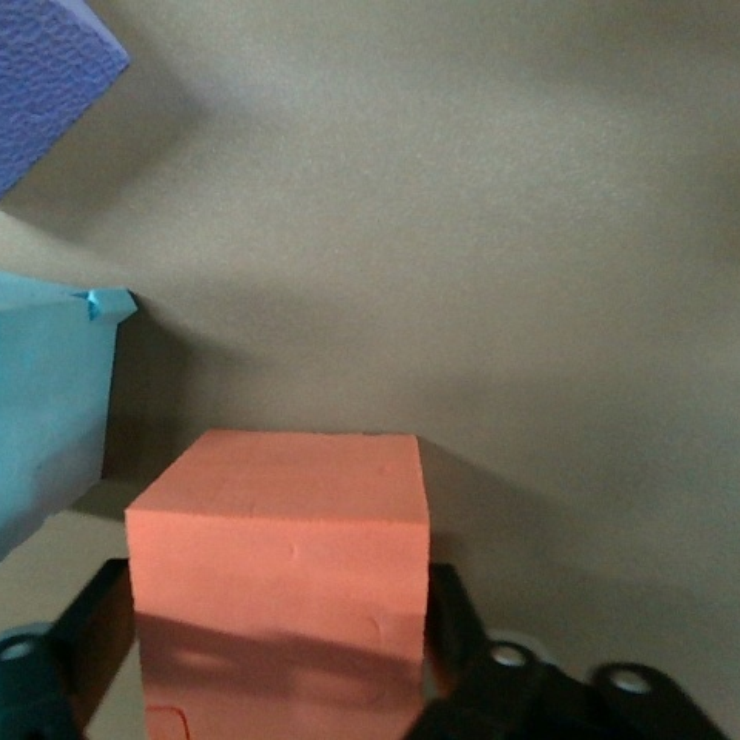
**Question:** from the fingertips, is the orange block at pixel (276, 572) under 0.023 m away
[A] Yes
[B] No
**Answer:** [B]

